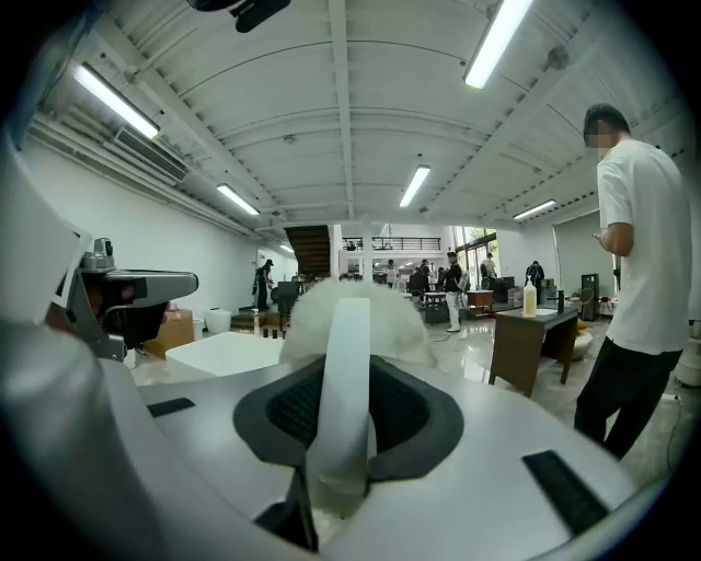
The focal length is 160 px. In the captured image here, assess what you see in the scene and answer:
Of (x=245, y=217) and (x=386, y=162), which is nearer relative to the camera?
(x=386, y=162)

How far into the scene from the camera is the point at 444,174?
236.2 cm

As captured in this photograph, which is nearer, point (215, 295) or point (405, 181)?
point (405, 181)

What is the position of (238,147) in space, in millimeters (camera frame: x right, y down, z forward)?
(-1556, -1714, 1630)

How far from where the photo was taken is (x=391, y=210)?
3938mm

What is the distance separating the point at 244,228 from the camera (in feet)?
12.54

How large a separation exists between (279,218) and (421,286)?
4.12 meters

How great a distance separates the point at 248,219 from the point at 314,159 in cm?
290.9

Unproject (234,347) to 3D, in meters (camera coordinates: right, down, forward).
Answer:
(-0.920, 0.571, 1.061)

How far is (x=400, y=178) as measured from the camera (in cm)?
258.1

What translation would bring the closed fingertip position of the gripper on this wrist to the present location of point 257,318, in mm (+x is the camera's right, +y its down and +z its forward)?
(-881, 356, 1280)

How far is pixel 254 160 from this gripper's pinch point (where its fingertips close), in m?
2.94

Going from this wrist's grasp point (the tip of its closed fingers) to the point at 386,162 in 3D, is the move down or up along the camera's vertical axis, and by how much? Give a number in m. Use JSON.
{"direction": "up", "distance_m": 1.745}

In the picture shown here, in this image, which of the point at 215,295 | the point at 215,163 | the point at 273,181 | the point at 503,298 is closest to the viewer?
the point at 215,163

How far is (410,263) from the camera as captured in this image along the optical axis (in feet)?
17.40

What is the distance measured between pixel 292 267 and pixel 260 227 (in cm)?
183.3

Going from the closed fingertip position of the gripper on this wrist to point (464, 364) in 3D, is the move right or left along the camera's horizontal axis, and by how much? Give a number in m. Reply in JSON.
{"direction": "right", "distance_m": 1.379}

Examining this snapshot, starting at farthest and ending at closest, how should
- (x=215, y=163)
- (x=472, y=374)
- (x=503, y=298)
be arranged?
(x=503, y=298)
(x=215, y=163)
(x=472, y=374)

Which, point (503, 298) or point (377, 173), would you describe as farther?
point (503, 298)

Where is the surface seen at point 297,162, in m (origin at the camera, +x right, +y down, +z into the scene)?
(-0.850, -1.688, 2.156)

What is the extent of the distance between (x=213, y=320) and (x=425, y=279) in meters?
5.16

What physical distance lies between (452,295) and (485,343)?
3.633 ft

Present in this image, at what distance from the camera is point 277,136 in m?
1.60

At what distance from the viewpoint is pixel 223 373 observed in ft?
2.32

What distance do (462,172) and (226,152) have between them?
3.53m

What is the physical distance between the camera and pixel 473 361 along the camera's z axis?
169.8 centimetres

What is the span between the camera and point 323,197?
10.848ft
